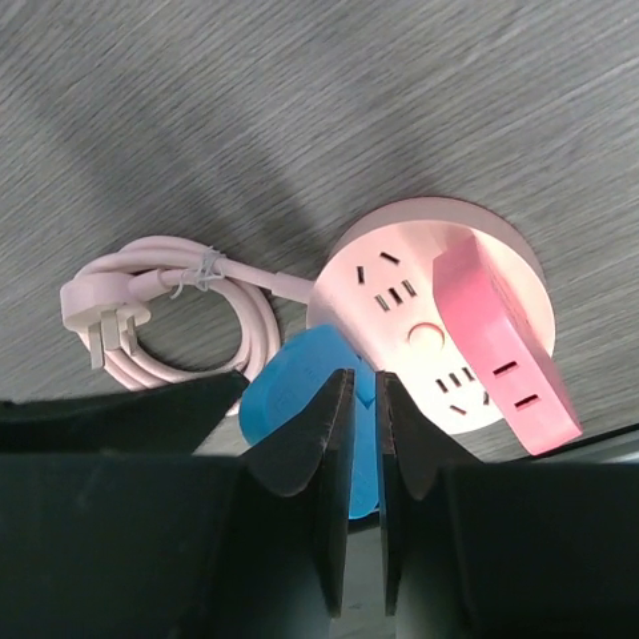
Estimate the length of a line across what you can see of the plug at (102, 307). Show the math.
Physical size ≈ 3.4 cm
Opposite edges: (89, 275), (119, 349)
Size in pixels = √((119 − 89)² + (349 − 275)²) = 80 px
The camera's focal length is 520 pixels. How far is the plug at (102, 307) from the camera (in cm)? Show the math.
Distance = focal length × physical size ÷ size in pixels = 520 × 3.4 ÷ 80 = 22.1 cm
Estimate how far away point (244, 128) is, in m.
0.21
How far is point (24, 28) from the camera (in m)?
0.20
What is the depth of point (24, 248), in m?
0.26
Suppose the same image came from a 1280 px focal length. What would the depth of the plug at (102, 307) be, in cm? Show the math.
Distance = focal length × physical size ÷ size in pixels = 1280 × 3.4 ÷ 80 = 54.4 cm
